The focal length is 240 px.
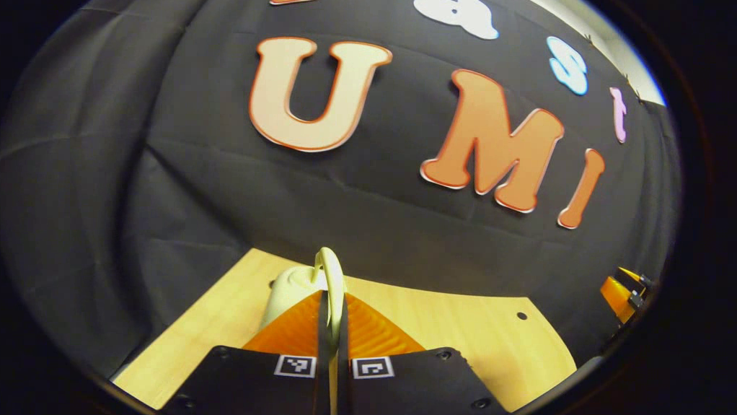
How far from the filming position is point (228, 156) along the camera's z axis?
508 millimetres

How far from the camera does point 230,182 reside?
0.539 meters

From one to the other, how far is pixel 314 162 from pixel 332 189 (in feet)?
0.282

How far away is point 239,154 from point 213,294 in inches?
16.23

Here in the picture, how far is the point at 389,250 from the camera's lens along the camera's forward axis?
2.105 ft

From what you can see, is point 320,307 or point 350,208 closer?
point 320,307

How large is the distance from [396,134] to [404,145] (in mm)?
34

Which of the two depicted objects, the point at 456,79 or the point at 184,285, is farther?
the point at 184,285

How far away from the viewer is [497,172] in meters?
0.528

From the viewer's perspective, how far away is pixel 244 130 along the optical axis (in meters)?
0.485

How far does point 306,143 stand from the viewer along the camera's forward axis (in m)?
0.500

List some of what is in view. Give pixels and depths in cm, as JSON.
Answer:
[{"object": "tabletop", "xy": [451, 326], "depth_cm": 56.4}]

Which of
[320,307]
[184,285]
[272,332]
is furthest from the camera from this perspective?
[184,285]

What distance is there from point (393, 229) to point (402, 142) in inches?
10.08

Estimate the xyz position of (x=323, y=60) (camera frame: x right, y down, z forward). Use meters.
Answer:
(-0.091, -0.384, 0.423)

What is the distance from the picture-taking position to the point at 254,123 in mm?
478

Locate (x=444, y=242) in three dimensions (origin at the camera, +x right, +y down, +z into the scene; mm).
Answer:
(219, 113, 630)

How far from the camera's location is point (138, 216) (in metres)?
0.453
